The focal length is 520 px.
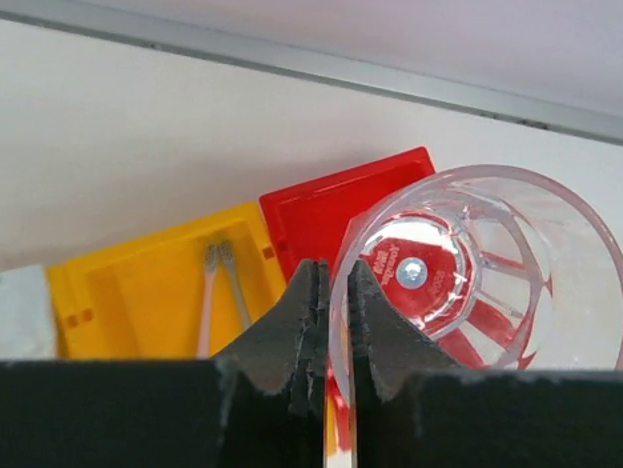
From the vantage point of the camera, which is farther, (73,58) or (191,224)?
(73,58)

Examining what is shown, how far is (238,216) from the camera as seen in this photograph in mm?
332

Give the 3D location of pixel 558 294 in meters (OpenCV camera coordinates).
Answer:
(0.082, 0.020, 0.170)

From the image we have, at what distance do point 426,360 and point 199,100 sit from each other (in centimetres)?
37.8

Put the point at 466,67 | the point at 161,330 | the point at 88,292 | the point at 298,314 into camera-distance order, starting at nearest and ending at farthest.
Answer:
the point at 298,314
the point at 88,292
the point at 161,330
the point at 466,67

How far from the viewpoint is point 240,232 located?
359 millimetres

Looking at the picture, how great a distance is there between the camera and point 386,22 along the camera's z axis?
0.387 metres

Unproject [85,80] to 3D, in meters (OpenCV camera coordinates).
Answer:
(-0.176, -0.120, 0.409)

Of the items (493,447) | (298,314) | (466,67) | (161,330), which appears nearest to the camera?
(493,447)

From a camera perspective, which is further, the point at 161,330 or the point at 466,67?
the point at 466,67

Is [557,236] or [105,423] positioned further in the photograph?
[557,236]

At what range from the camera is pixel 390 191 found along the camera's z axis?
0.359m

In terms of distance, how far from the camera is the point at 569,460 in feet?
0.098

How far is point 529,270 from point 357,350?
115mm

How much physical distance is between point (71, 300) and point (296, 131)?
210 mm

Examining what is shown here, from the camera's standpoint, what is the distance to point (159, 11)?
1.373 ft

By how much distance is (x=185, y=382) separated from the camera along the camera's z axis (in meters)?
0.034

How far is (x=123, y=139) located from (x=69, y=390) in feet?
1.322

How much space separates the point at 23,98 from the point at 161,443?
1.442 feet

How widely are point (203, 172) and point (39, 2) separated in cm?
19.3

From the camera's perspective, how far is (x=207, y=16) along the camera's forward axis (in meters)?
0.417

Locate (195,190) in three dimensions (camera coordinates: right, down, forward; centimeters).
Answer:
(-9.0, -3.4, 40.8)

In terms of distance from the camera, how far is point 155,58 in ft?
1.374
